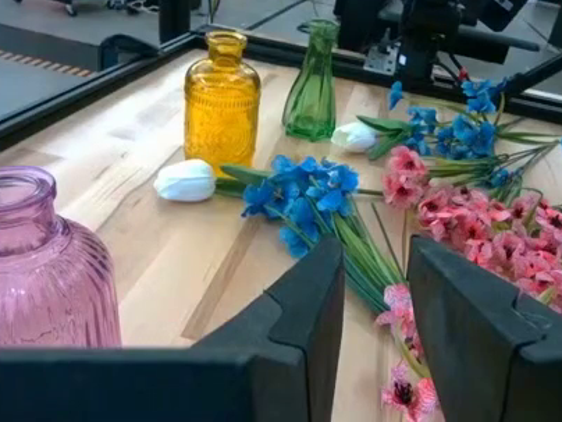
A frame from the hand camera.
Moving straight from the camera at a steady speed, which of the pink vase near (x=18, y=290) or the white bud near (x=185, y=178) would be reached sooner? the pink vase
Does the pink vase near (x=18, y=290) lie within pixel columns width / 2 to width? no
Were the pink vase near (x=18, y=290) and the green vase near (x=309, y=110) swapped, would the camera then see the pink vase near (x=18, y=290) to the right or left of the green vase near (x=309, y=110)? right
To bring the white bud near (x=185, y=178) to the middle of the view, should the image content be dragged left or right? right
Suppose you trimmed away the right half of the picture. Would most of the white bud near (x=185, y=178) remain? yes
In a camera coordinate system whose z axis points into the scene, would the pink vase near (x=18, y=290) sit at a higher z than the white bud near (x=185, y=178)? no
